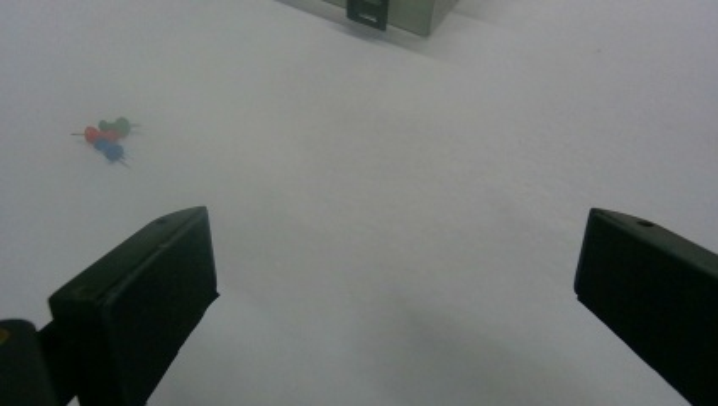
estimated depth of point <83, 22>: 24.6 centimeters
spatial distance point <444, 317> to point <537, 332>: 3.7 centimeters
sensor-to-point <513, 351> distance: 14.2 centimeters
